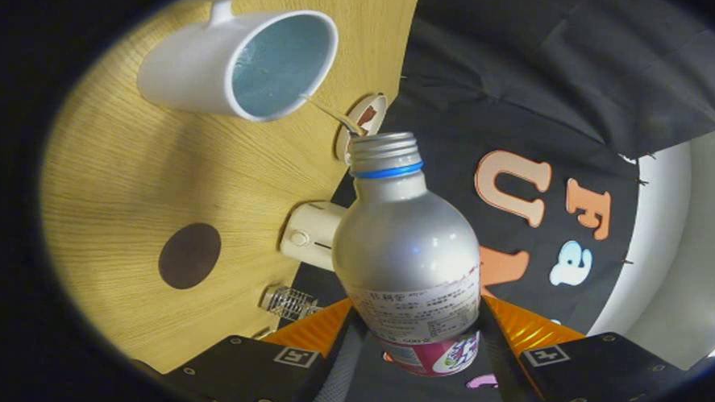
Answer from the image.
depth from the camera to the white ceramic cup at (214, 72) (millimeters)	78
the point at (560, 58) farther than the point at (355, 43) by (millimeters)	128
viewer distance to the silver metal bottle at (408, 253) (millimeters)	89
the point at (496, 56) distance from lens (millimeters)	582
